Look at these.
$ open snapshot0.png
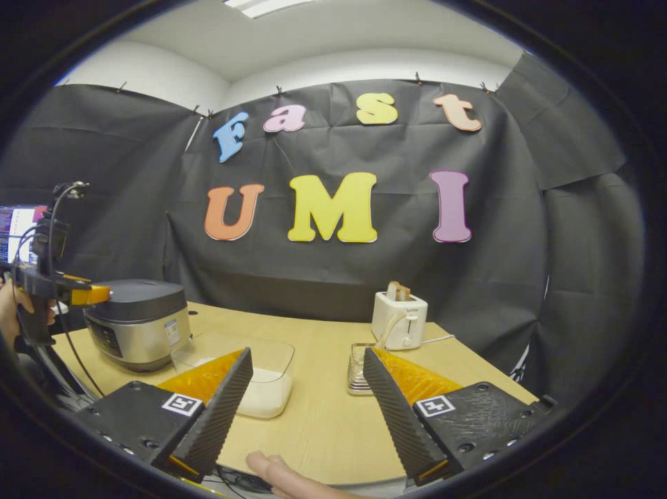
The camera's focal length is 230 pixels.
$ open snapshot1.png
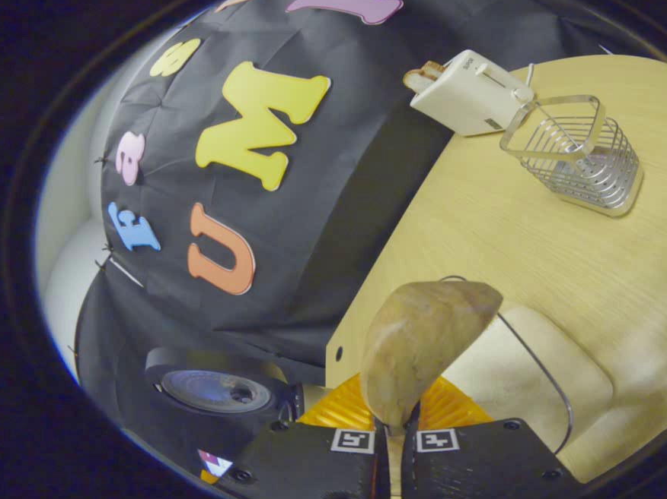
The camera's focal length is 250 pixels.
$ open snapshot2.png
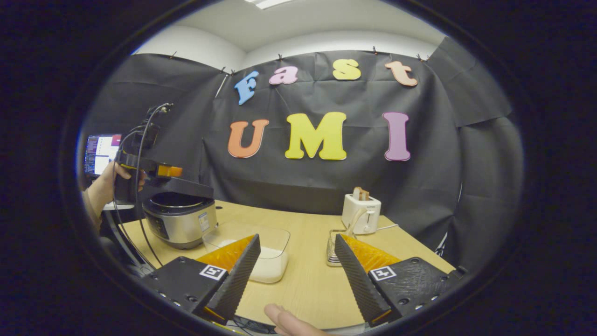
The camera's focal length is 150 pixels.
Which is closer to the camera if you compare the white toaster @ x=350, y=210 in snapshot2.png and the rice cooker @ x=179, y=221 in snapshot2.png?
The rice cooker
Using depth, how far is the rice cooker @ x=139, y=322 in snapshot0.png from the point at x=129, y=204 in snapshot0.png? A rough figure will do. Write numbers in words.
Eighty-eight centimetres
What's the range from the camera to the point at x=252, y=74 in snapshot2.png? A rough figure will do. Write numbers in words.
Ninety-five centimetres
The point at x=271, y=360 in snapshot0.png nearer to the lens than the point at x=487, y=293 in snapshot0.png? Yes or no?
Yes
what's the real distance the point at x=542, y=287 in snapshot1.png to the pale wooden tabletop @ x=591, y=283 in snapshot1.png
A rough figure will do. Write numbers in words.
Six centimetres
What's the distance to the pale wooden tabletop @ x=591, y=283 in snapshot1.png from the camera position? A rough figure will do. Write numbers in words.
Fourteen centimetres
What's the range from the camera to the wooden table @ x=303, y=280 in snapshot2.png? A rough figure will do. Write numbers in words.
Thirty centimetres
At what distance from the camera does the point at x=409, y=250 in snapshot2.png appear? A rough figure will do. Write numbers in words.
Thirty-eight centimetres
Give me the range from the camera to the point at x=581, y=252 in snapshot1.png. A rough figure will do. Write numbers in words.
Sixteen centimetres
